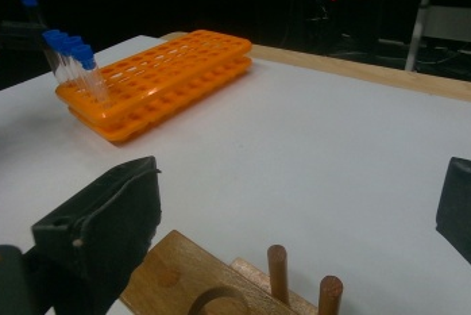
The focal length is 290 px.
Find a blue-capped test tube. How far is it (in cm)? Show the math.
Location: (92, 81)
Edge pixels: (79, 46), (101, 103)
Size in the image = √((101 − 79)² + (103 − 46)²) = 61 px
Actual size ≈ 5.9 cm
Distance = focal length × actual size ÷ size in the image = 290 × 5.9 ÷ 61 = 28.0 cm
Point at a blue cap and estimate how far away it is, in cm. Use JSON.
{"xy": [82, 53], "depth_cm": 27.4}
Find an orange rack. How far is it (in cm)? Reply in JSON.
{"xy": [163, 77], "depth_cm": 36.1}
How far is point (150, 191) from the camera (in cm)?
7.9
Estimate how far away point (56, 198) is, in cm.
28.3
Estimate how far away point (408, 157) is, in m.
0.29
